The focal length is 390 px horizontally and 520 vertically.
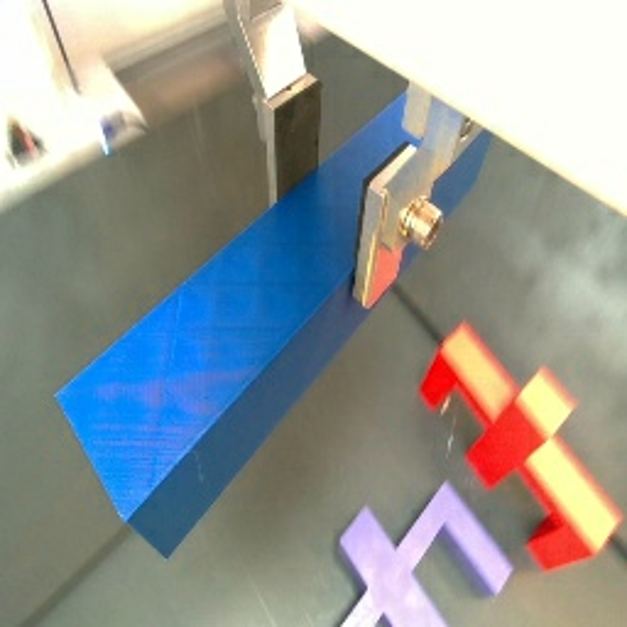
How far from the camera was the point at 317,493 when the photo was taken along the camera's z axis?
0.343 meters

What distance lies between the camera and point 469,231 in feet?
1.360

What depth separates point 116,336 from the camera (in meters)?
0.297

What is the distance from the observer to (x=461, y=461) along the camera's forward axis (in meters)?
0.362

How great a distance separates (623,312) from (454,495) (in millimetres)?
201

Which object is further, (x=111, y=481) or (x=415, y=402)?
(x=415, y=402)

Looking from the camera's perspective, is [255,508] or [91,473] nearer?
[91,473]

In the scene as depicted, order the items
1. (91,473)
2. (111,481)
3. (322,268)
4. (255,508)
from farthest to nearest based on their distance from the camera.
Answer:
(255,508)
(91,473)
(322,268)
(111,481)

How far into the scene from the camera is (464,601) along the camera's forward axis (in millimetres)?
312

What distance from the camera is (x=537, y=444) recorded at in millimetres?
281

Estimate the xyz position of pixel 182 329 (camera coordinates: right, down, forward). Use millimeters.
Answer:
(-44, 4, 136)

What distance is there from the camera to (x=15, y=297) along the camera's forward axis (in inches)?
10.31

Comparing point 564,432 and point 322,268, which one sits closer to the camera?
point 322,268

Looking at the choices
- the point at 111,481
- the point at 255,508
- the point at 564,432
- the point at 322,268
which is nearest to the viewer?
the point at 111,481

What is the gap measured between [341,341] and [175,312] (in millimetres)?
74

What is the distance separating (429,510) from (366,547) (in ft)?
0.191

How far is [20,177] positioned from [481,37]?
16.26 inches

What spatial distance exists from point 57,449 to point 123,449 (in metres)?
0.218

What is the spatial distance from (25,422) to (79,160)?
0.479 feet

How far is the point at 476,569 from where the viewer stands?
0.298m

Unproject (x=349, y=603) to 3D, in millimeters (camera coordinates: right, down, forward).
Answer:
(35, 174, 308)

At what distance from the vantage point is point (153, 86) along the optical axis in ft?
2.114

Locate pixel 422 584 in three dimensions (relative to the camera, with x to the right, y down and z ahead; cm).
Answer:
(9.7, 16.7, 31.6)
